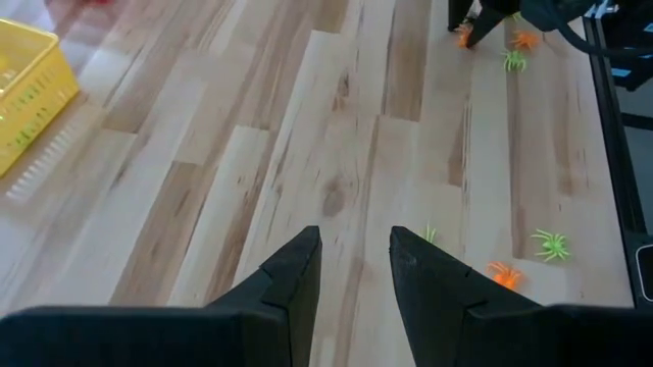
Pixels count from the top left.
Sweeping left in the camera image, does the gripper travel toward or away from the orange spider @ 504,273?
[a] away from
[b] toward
[a]
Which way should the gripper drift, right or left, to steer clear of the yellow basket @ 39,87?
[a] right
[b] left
[a]
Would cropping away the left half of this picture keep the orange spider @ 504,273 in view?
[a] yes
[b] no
[a]
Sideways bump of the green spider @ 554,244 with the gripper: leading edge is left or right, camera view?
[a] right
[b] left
[a]
